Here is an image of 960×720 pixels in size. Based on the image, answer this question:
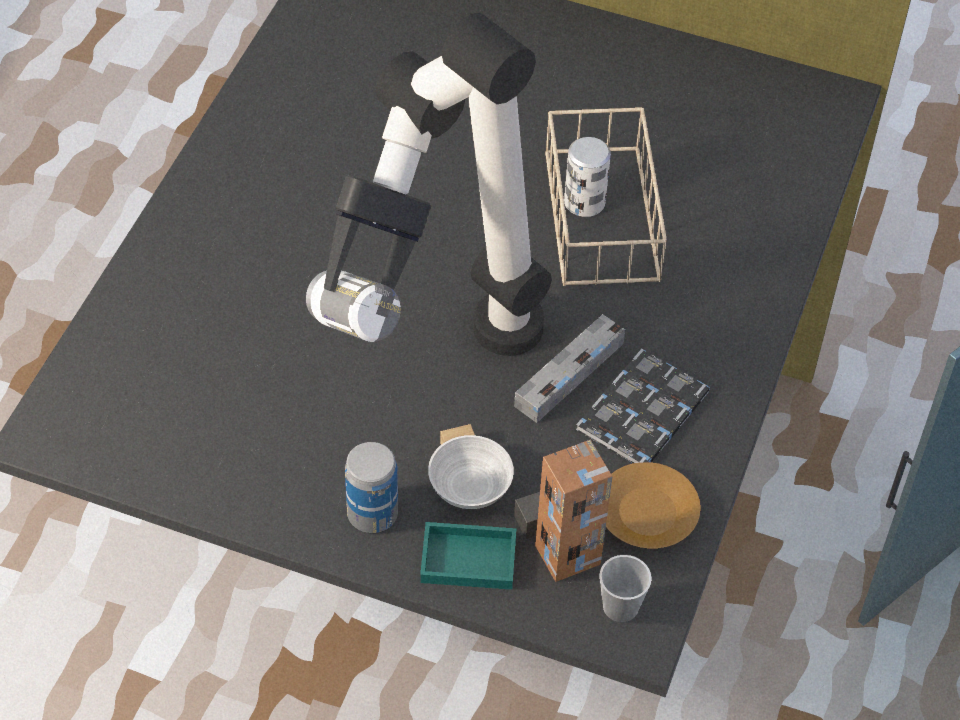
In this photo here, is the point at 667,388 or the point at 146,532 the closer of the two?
the point at 667,388

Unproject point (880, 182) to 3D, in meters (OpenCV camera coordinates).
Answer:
(0.877, -0.389, 4.405)

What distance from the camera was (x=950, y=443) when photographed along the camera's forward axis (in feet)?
10.977

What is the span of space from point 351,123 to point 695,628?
3.753ft

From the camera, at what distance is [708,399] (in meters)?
2.991

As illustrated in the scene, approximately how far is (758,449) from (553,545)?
51.20 inches

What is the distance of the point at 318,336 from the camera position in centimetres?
304.5

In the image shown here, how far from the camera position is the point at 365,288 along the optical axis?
2623mm

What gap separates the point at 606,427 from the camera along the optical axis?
2939mm

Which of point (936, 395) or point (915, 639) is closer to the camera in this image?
point (936, 395)

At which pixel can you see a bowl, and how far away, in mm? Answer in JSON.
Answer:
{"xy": [470, 471], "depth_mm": 2897}

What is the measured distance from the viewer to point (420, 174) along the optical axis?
10.673ft

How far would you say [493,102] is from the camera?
100.02 inches

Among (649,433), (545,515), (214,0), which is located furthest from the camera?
(214,0)

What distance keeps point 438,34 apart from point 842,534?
1.238 m

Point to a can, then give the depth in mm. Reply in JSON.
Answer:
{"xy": [587, 176], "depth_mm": 3126}

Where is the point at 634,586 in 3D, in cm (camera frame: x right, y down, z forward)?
(21.2, 31.1, 276.1)

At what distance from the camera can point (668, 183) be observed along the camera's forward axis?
10.678 ft

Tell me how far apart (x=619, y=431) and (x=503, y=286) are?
271mm
